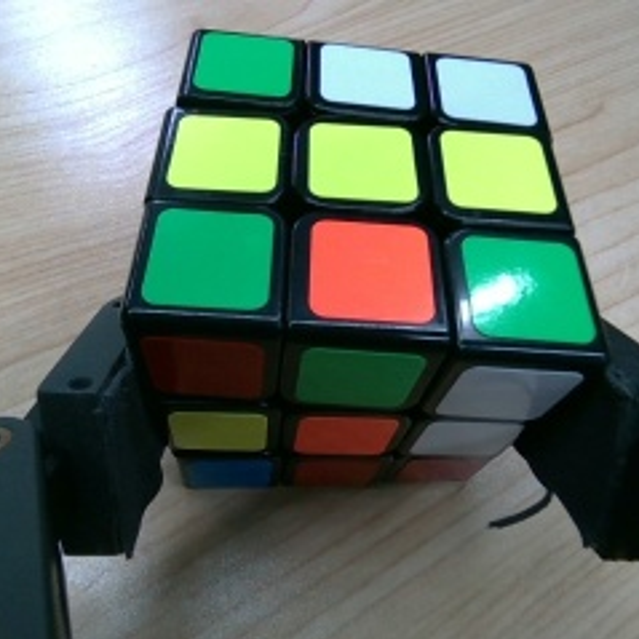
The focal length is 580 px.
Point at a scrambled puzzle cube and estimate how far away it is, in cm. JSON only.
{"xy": [362, 319], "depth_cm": 6.4}
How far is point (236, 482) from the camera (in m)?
0.109
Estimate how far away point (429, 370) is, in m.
0.068
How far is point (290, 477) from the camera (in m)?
0.108
